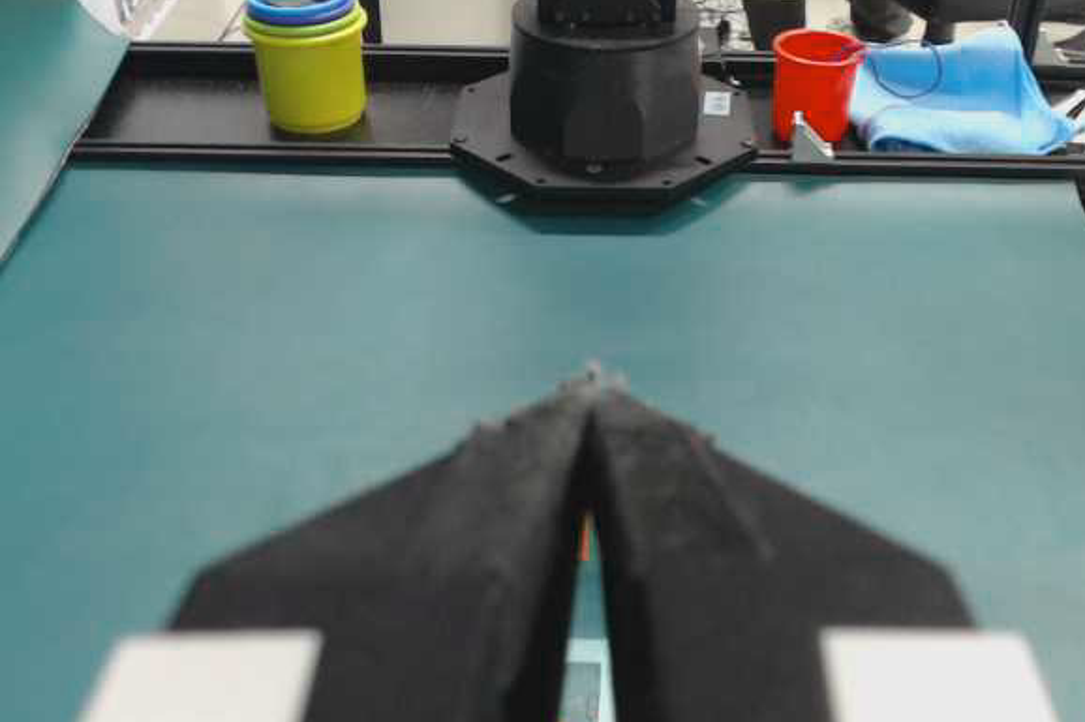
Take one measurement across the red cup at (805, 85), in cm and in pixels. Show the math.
Physical size ≈ 5.5 cm
Endpoints: (774, 82), (852, 91)
Size in pixels = √((852 - 774)² + (91 - 82)²) = 79 px
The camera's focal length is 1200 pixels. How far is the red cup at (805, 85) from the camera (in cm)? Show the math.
Distance = focal length × physical size / size in pixels = 1200 × 5.5 / 79 = 83.5 cm
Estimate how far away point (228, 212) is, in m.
0.792
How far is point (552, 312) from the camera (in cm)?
68.8
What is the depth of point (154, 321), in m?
0.672
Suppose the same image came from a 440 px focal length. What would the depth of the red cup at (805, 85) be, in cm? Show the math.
Distance = focal length × physical size / size in pixels = 440 × 5.5 / 79 = 30.6 cm
